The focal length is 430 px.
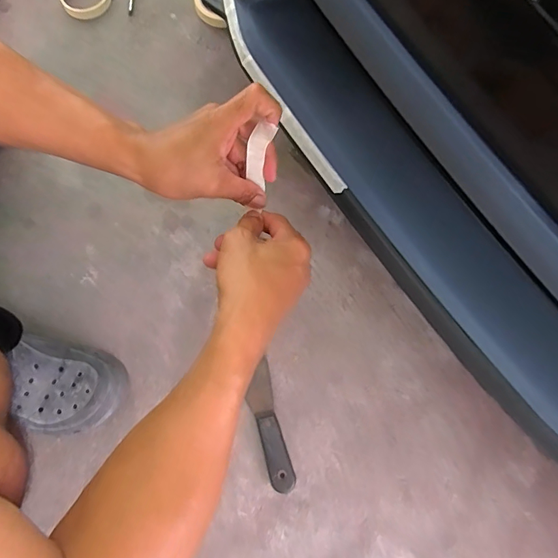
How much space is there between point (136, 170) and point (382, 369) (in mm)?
445

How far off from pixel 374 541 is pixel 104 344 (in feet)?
1.45

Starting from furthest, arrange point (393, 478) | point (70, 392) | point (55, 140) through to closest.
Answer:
point (393, 478)
point (70, 392)
point (55, 140)

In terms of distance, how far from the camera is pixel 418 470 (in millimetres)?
617

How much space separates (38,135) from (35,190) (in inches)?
13.75

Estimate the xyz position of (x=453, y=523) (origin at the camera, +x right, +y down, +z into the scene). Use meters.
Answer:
(0.225, 0.317, 0.613)

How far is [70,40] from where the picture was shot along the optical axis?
684mm

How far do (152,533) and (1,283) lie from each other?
0.49 m

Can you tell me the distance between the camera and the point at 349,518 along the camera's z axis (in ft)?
1.96

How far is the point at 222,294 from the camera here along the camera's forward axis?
33.0 centimetres

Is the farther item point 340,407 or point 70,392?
point 340,407

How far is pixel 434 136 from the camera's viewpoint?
30.1cm

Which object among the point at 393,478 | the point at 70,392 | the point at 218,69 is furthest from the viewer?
the point at 218,69

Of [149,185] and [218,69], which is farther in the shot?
[218,69]

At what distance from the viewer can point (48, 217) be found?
0.62 m

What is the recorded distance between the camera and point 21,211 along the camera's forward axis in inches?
24.19

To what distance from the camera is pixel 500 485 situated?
0.63 m

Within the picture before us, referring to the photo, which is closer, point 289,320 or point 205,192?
point 205,192

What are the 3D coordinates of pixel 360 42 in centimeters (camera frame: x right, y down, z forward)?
(5.8, -17.2, 30.5)

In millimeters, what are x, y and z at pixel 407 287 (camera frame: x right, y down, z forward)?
(133, 7, 470)

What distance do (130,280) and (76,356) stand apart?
5.18 inches

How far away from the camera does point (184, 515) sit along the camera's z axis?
0.880 ft

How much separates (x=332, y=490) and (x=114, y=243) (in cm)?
46.3
